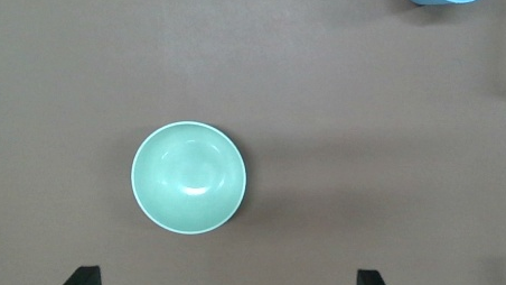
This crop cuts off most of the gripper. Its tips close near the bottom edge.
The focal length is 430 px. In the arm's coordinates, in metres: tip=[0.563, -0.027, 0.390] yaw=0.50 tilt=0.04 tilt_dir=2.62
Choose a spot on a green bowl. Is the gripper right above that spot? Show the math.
Green bowl: at (187, 168)
Spot straight below the gripper: (256, 141)
Error right in the picture ≈ -0.089 m
Error up in the picture ≈ -0.035 m
Picture right, in the arm's axes = (cos(yaw), sin(yaw)) = (cos(0.50), sin(0.50)) = (0.878, 0.479)
Picture up, in the arm's axes = (-sin(yaw), cos(yaw)) = (-0.479, 0.878)
Move = error right × picture right + error up × picture up = -0.089 × (0.878, 0.479) + (-0.035) × (-0.479, 0.878) = (-0.061, -0.073) m
Target = tip + move = (0.563, -0.027) + (-0.061, -0.073) = (0.502, -0.100) m
Distance to move = √((-0.061)² + (-0.073)²) = 0.095 m
Lined up (within 0.02 m)? 0.095 ≥ 0.02, so no
